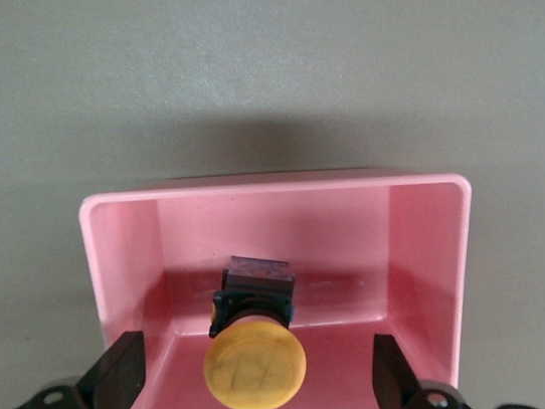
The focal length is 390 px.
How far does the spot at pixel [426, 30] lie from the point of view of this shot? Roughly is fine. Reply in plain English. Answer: About 8 inches.
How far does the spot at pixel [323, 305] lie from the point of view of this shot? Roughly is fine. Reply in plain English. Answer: About 9 inches.
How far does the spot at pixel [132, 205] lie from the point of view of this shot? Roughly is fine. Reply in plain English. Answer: About 7 inches.
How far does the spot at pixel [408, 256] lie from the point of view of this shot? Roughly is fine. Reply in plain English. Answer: About 8 inches.
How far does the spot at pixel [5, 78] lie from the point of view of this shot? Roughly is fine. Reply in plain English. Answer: About 8 inches.
